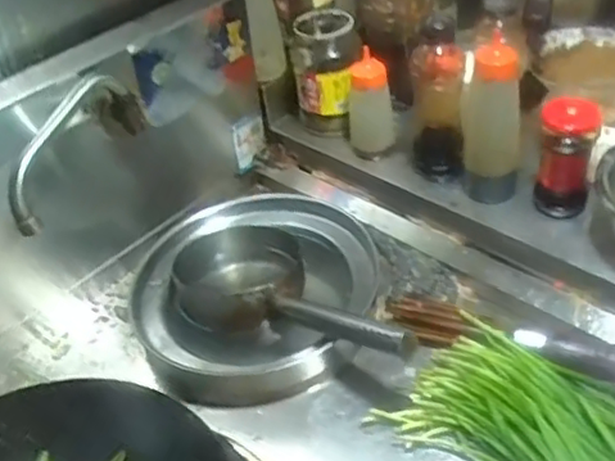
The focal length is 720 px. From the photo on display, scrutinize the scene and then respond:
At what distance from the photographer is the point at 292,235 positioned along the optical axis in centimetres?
99.2

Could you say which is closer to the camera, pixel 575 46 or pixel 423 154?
pixel 423 154

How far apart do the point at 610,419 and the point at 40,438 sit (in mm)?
567

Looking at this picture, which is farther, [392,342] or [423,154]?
[423,154]

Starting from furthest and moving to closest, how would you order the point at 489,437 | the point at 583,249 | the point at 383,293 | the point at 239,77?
the point at 239,77 > the point at 383,293 > the point at 583,249 > the point at 489,437

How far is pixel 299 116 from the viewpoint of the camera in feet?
3.726

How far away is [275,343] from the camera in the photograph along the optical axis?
0.928 metres

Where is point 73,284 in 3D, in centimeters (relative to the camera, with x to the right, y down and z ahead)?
(-32.3, 7.4, 101.8)

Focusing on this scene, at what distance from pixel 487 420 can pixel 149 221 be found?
665 mm

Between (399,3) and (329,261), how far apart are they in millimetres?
411

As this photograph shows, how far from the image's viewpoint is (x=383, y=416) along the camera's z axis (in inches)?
30.80

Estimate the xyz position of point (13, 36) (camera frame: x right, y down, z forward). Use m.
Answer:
(-0.349, -0.231, 0.872)

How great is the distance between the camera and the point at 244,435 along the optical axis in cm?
81.7

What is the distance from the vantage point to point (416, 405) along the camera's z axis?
78.6cm

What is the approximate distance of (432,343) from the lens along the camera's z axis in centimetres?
84.9

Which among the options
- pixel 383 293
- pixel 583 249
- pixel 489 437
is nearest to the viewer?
pixel 489 437

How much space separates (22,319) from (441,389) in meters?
0.553

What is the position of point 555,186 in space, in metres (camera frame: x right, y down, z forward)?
(0.307, -0.054, 0.868)

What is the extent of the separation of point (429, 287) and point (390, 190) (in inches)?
6.42

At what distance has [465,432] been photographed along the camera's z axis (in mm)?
748

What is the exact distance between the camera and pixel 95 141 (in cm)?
112.6

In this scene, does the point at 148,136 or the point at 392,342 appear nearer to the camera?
the point at 392,342

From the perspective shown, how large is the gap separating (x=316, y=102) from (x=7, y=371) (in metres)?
0.551
